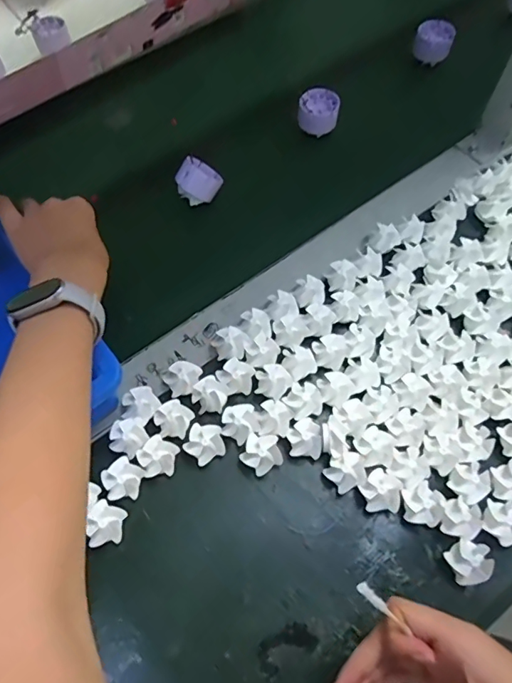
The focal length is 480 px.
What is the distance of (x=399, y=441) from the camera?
15.81 inches

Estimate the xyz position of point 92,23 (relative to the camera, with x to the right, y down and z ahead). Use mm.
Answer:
(-241, -467, 709)

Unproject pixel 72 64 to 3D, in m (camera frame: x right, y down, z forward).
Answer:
(-0.227, -0.343, 0.595)

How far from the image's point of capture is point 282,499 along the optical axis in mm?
395

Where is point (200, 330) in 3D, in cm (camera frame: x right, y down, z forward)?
(-5.4, -1.0, 46.3)

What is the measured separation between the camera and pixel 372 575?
0.371m

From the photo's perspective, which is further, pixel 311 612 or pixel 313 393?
pixel 313 393

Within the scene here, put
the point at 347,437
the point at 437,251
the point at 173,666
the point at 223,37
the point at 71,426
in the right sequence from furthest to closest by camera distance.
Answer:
the point at 223,37
the point at 437,251
the point at 347,437
the point at 173,666
the point at 71,426

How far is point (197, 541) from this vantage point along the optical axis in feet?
1.238

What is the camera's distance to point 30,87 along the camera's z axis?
607 mm

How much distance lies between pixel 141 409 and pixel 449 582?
0.932 feet

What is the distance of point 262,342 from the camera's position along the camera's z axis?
17.35 inches

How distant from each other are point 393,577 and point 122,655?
215 millimetres

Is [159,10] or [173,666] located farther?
[159,10]

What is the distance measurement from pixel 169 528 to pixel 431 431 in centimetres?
23.4

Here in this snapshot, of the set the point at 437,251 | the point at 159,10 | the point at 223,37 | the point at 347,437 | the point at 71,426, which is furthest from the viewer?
the point at 223,37

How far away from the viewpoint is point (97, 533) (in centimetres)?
36.6

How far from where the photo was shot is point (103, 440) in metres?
0.403

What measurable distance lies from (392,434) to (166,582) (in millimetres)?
219

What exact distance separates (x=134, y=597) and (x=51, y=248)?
294 mm

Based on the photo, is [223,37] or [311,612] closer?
[311,612]

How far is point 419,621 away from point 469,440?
0.163m

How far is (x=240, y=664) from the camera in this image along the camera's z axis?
1.124ft
